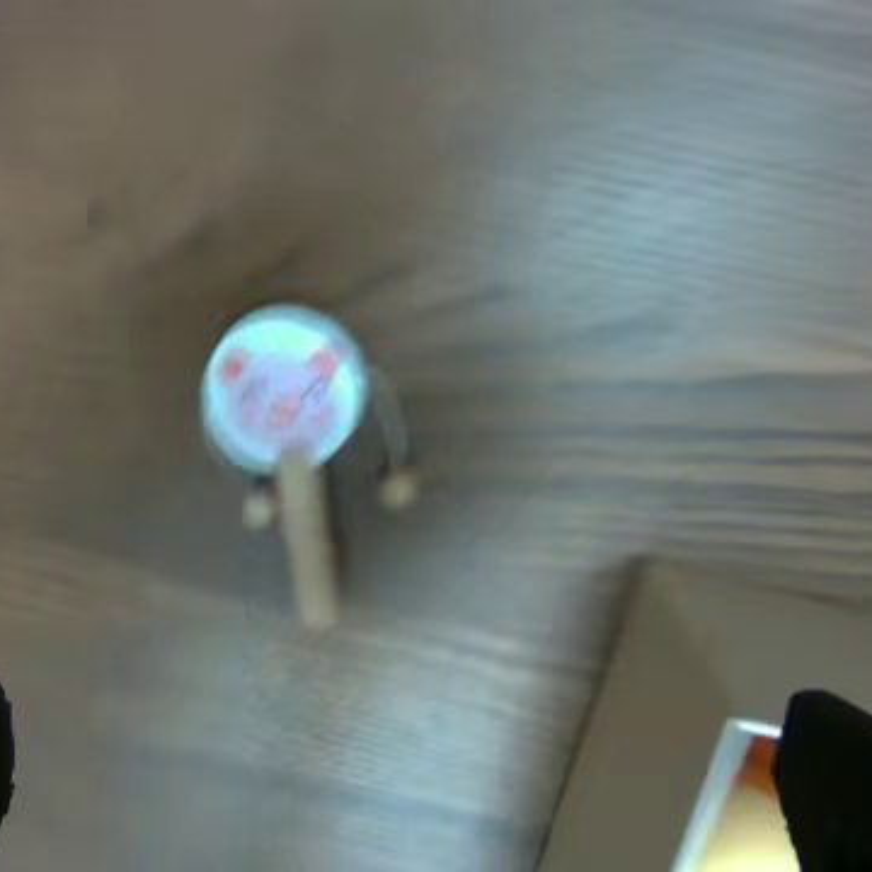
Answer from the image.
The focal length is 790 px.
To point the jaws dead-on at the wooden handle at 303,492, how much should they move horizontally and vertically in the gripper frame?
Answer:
left: 1.3 in and down: 2.3 in
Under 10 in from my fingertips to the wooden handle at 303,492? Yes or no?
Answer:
yes
